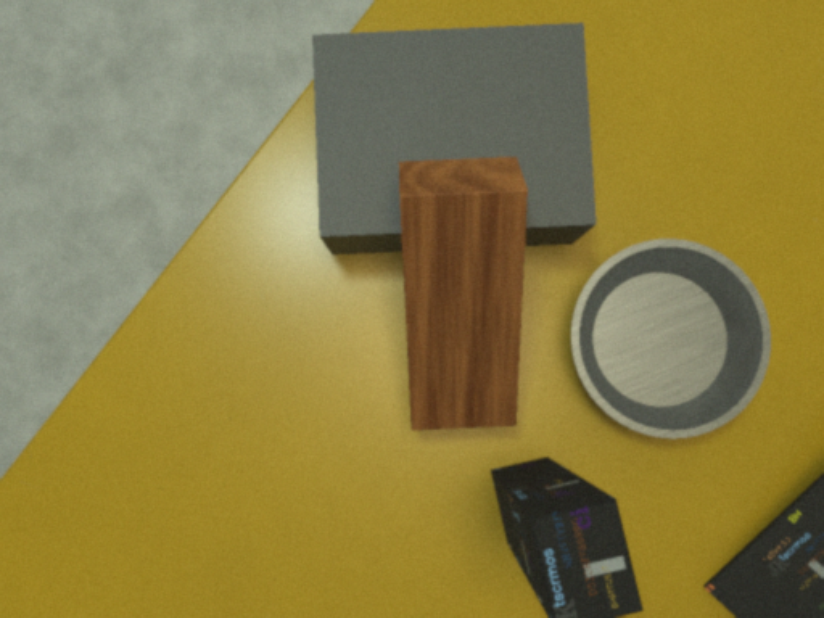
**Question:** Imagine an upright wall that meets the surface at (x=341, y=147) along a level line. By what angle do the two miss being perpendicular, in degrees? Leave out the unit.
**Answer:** 0

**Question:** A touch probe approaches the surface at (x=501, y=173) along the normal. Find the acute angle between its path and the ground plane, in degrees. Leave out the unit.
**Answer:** 38

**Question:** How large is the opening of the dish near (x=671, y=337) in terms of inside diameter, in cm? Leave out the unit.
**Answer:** 8

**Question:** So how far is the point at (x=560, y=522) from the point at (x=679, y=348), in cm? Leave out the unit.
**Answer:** 16

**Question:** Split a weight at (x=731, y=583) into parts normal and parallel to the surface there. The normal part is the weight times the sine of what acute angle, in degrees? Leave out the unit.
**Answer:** 77

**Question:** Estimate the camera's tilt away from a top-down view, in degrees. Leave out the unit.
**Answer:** 5

